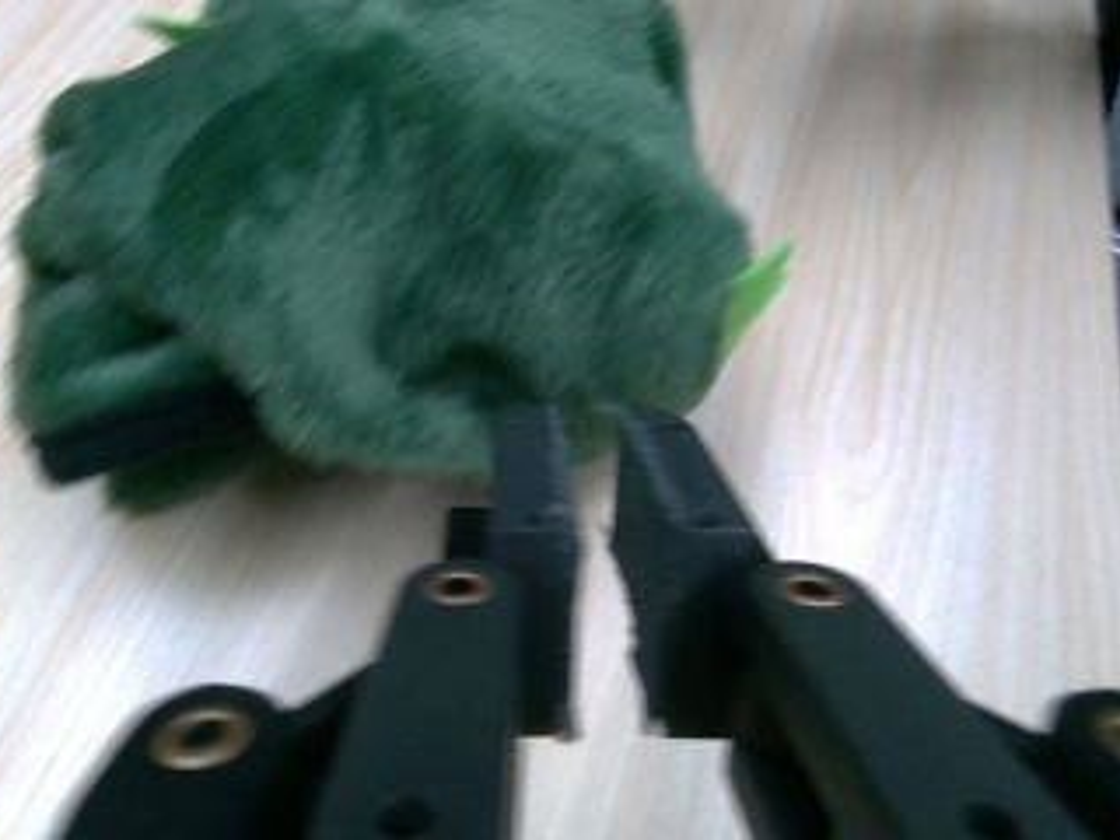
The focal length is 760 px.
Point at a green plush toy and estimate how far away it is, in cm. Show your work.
Pixel: (379, 222)
Edge pixels: (29, 271), (718, 199)
Span in pixels = √((718 - 29)² + (271 - 199)²) = 693 px
Actual span ≈ 11.9 cm
Distance from the camera = focal length · actual span / span in pixels = 760 · 11.9 / 693 = 13.1 cm
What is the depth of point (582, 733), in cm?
15.2
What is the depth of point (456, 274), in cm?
13.5
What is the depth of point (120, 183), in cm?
13.0
